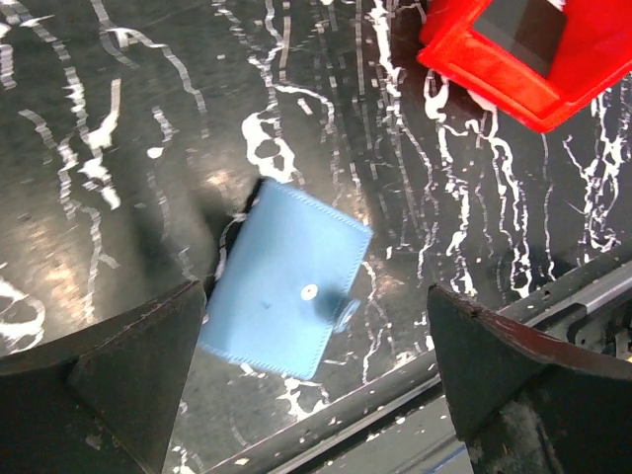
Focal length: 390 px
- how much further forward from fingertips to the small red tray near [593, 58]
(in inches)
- about 6.8 in
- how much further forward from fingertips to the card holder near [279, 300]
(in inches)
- about 1.5 in
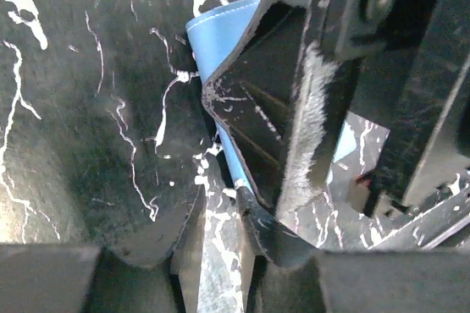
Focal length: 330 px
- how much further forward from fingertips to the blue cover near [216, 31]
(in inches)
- about 2.8 in
